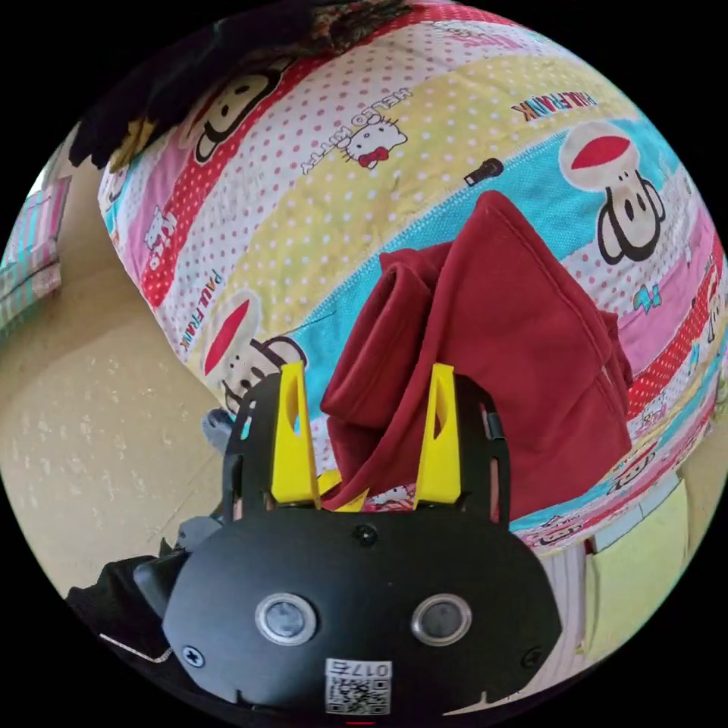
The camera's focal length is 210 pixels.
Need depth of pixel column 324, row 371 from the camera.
279 mm
